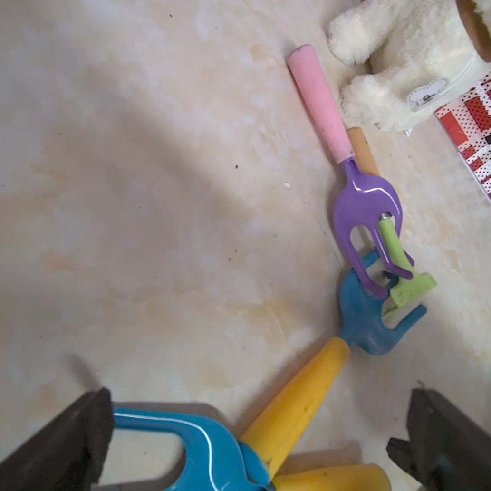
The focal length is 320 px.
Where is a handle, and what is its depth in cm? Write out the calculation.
Location: (305, 68)
Opposite edges: (297, 49), (345, 159)
Apparent size = √((345 − 297)² + (159 − 49)²) = 120 px
True size ≈ 10.0 cm
Depth = focal length × true size ÷ apparent size = 320 × 10.0 ÷ 120 = 26.7 cm
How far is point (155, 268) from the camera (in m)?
0.180
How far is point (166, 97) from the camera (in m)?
0.209
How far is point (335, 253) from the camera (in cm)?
28.0
